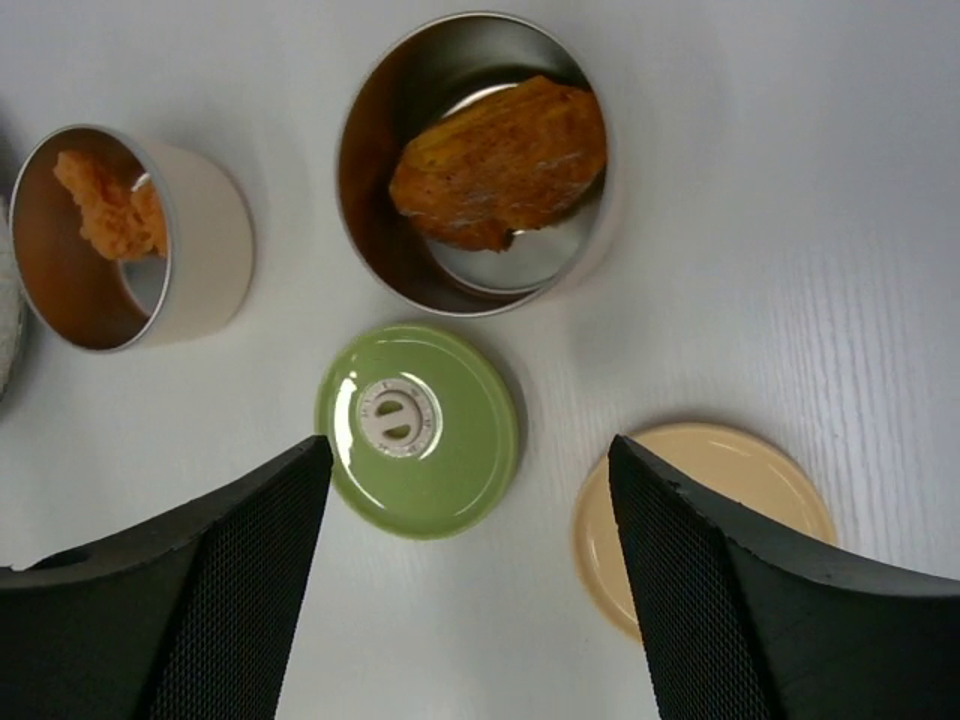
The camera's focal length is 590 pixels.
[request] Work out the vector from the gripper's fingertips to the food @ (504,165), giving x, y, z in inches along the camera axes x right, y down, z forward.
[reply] (0.5, -3.9, 3.2)
